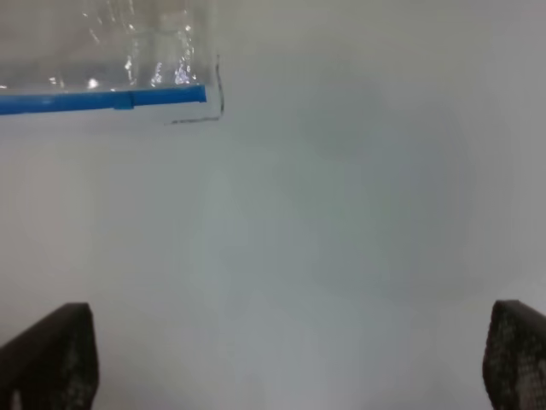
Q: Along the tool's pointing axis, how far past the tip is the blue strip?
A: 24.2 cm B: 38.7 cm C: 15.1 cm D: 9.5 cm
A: A: 24.2 cm
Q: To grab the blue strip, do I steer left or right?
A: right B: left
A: B: left
